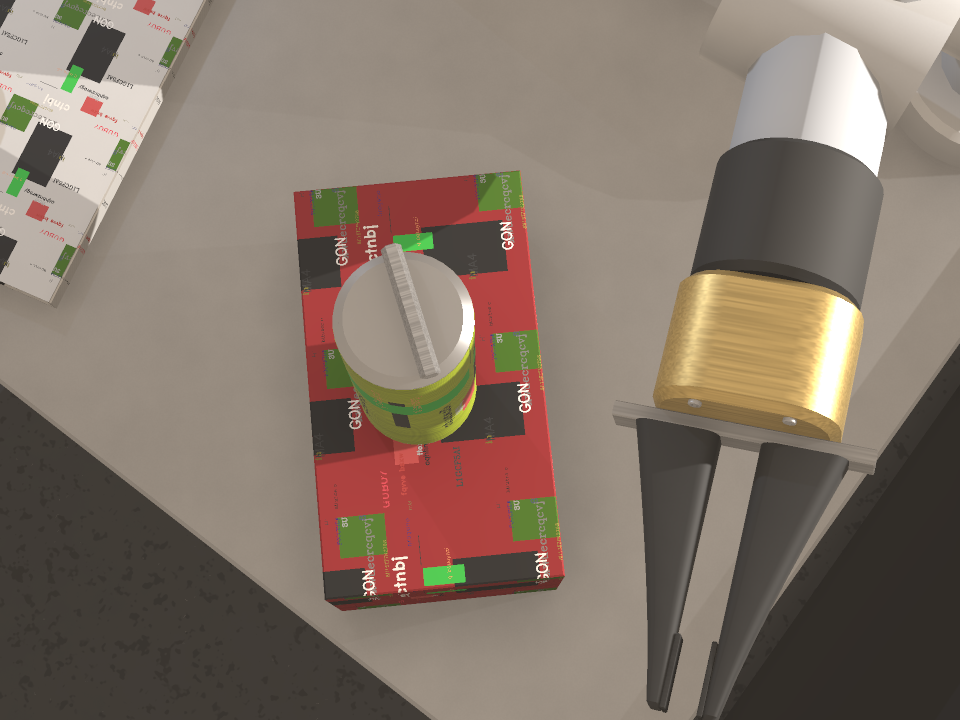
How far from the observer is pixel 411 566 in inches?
27.24

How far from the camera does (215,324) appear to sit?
806 mm

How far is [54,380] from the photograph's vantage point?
800 millimetres

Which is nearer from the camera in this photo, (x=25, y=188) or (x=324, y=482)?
(x=324, y=482)

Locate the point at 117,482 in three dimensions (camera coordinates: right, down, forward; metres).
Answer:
(-0.360, 0.122, 1.550)

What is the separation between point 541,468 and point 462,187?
0.137 meters

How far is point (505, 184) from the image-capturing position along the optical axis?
0.730 meters

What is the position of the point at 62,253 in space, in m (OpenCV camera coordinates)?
(-0.215, -0.055, 0.802)

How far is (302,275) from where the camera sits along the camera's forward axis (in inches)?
28.37

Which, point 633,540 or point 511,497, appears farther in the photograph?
point 633,540

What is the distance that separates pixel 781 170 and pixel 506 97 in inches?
11.21

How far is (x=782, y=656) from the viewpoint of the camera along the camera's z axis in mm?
1431

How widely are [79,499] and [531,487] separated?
949 millimetres

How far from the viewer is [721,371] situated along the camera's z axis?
55.4 cm

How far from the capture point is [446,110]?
831mm

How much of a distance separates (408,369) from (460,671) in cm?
24.6

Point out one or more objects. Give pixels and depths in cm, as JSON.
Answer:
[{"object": "can", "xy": [391, 354], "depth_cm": 57.5}]

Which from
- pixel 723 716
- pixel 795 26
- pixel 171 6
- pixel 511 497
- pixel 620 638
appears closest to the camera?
pixel 795 26
